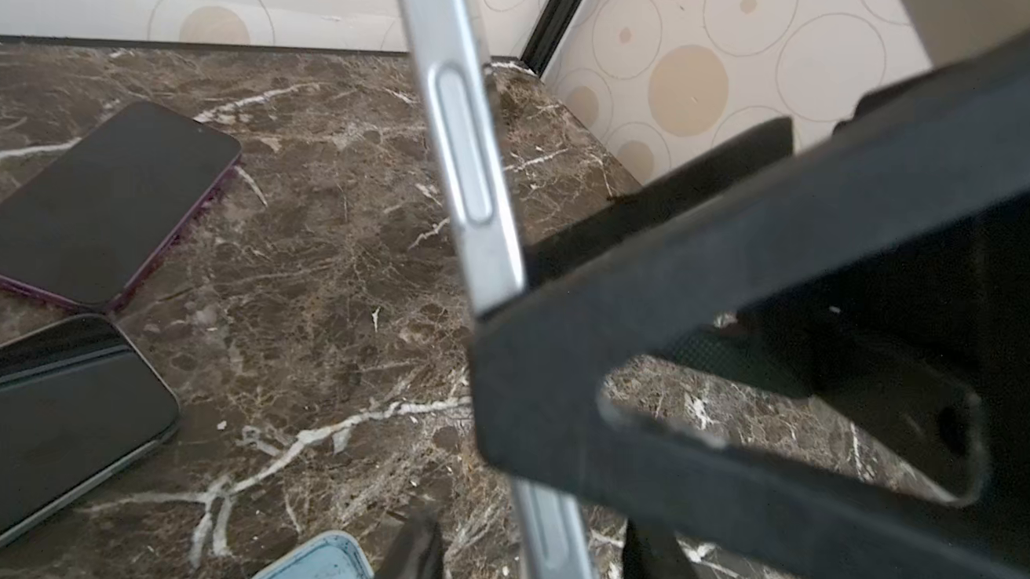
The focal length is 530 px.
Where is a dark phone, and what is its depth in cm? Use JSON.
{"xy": [69, 243], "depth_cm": 26.5}
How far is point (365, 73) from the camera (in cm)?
50.9
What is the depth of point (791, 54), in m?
0.58
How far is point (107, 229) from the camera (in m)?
0.28
